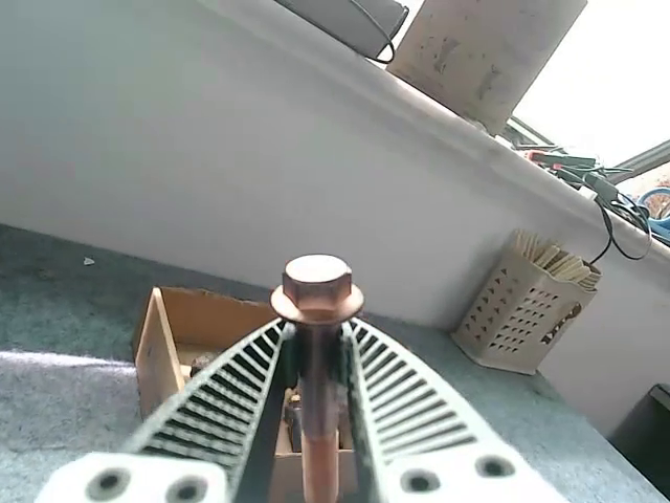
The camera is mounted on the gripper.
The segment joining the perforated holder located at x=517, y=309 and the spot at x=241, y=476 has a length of 61.7 centimetres.
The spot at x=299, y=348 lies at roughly 12.3 centimetres from the camera.
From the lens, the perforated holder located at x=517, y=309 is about 63.7 centimetres away.
